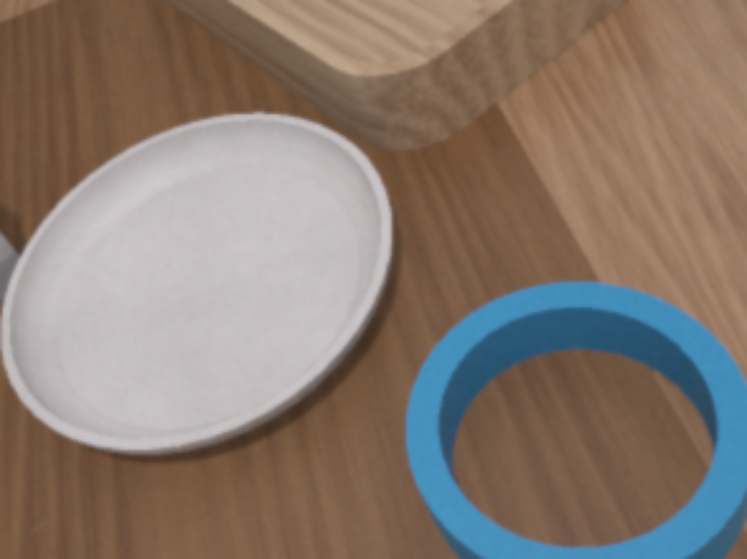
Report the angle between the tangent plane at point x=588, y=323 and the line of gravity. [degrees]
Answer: 0
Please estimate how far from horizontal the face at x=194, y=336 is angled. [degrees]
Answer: 0
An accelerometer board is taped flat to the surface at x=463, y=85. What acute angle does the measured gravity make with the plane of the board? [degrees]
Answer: 0
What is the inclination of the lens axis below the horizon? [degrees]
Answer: 50
